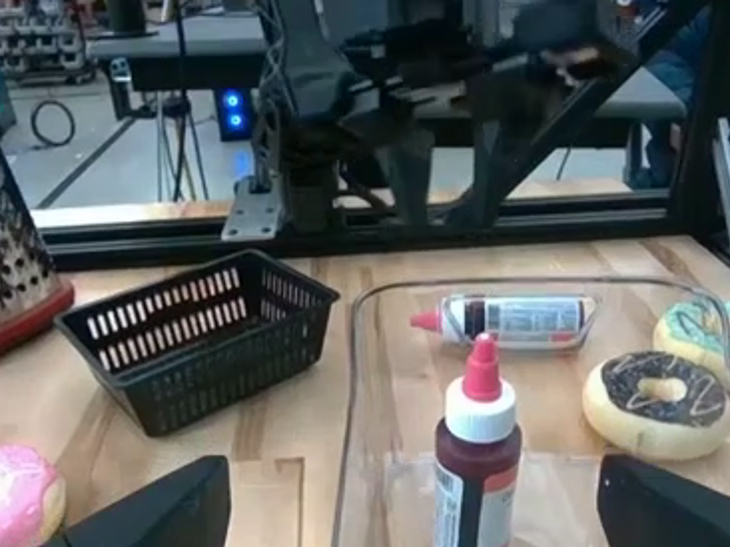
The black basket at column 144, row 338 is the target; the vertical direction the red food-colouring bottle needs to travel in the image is up.
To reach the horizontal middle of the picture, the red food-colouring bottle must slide left.
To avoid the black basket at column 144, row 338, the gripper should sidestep right.
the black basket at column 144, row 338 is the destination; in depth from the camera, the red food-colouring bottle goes farther
